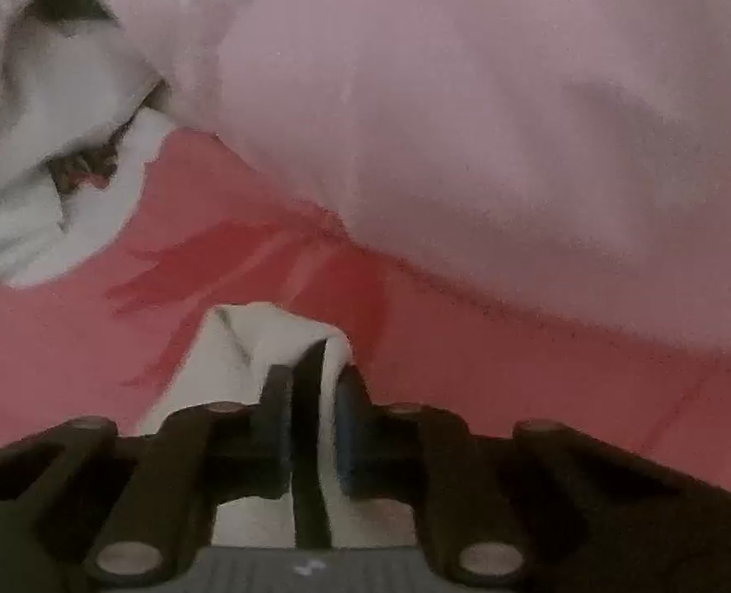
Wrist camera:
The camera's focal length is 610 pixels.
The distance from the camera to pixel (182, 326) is 22.9 centimeters.
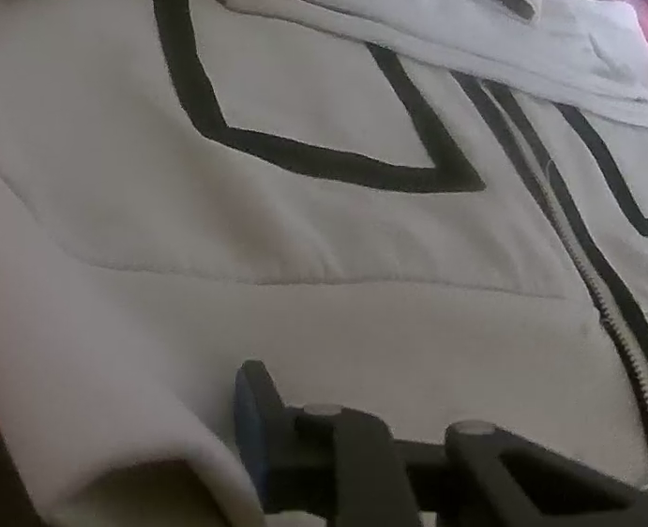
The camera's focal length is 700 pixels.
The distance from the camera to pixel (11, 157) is 17.6 centimeters.
